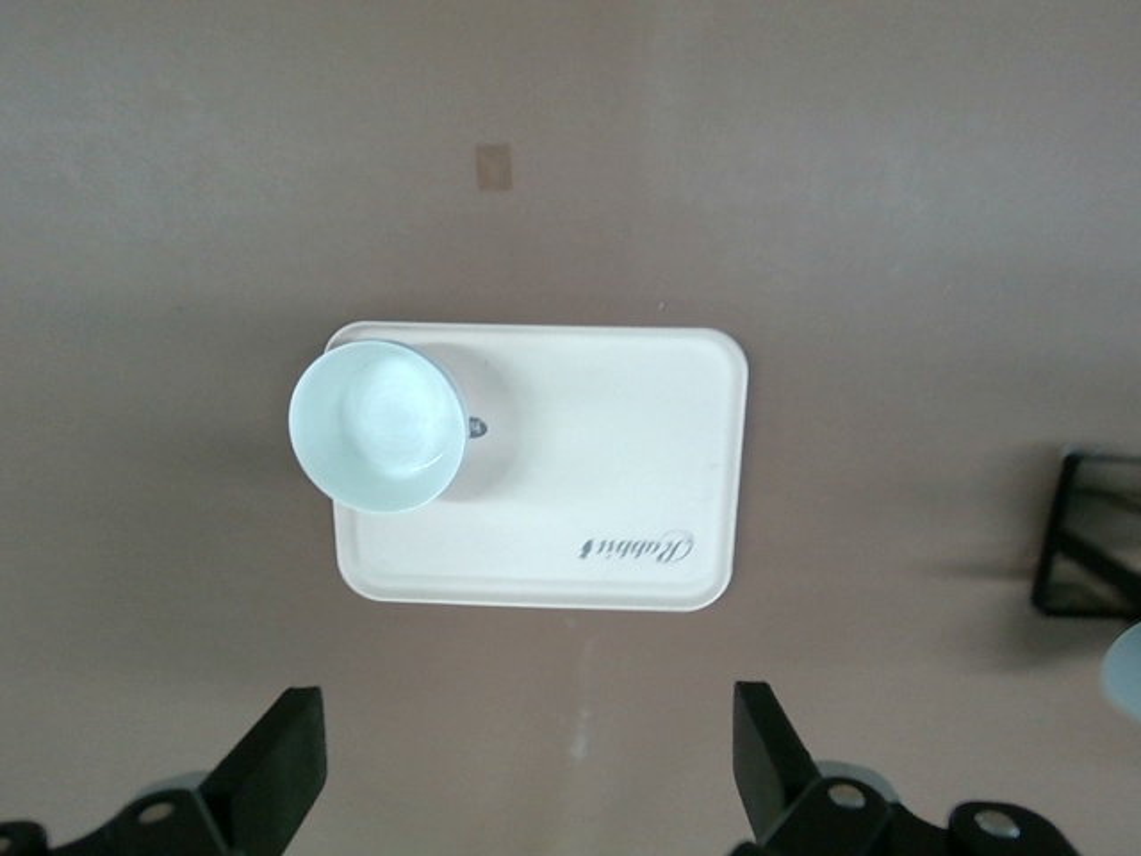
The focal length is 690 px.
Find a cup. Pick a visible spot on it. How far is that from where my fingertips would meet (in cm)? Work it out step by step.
Where the fingertips would meet: pixel (532, 697), depth ≈ 16.4 cm
Cup: pixel (382, 427), depth ≈ 50.3 cm
Forward = object depth - fingertip depth = 50.3 - 16.4 = 33.9 cm
Right of the fingertips ≈ -13.1 cm
Down from the fingertips ≈ -6.9 cm
Straight-line distance = sqrt(forward^2 + right^2 + down^2) = sqrt(33.9^2 + (-13.1)^2 + (-6.9)^2) = 37.0 cm
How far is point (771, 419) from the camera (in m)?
0.512
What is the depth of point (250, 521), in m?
0.545
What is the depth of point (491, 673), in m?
0.575
